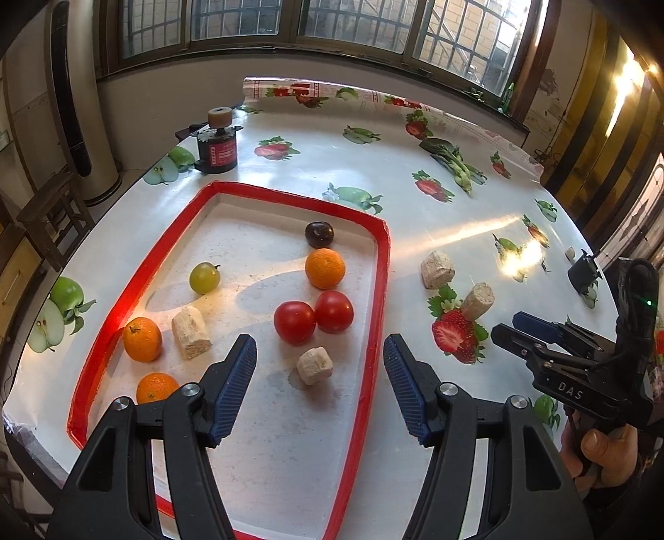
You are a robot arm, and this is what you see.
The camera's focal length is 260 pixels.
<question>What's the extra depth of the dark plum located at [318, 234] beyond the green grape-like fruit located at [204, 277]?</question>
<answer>4.7 cm</answer>
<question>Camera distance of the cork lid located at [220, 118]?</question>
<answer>27.0 cm</answer>
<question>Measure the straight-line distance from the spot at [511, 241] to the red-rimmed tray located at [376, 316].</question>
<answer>32.1 cm</answer>
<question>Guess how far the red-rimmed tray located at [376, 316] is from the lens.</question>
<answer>20.0 cm</answer>
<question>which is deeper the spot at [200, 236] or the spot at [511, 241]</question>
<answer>The spot at [511, 241]</answer>
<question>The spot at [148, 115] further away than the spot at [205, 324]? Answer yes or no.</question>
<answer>Yes</answer>
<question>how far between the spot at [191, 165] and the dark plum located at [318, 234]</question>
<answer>24.2 cm</answer>
